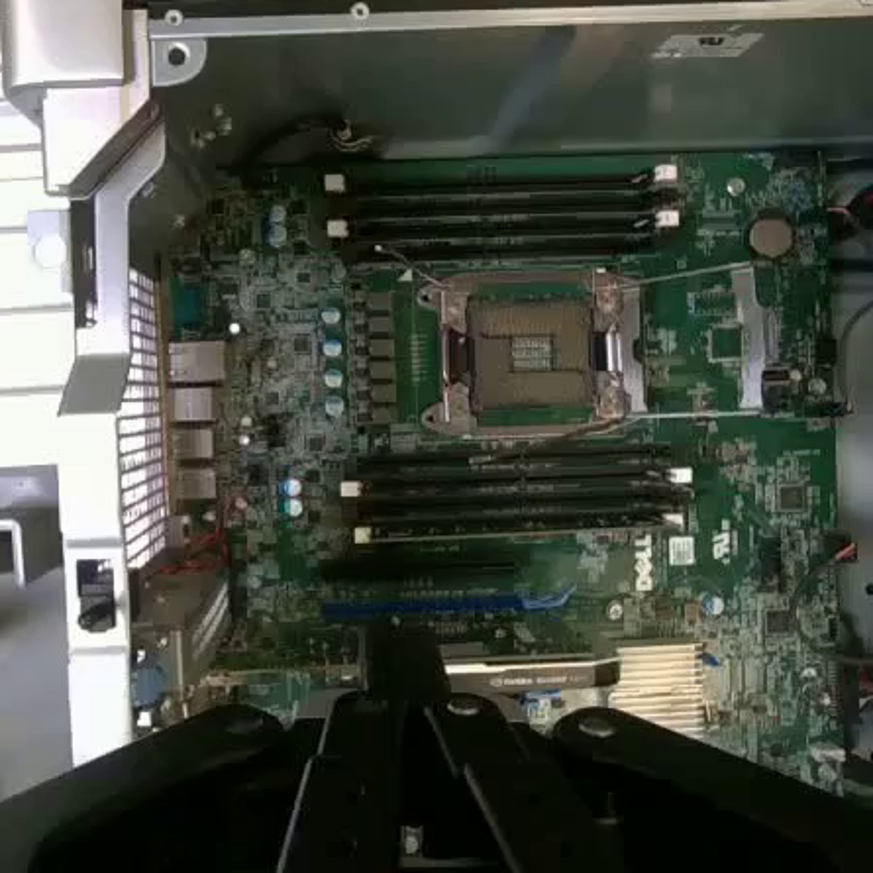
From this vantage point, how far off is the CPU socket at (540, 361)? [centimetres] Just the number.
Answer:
35.7
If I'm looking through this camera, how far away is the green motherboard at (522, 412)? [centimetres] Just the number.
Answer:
35.9
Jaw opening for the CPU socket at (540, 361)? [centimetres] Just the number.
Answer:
8.7
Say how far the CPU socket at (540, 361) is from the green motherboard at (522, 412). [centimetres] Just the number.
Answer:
2.5
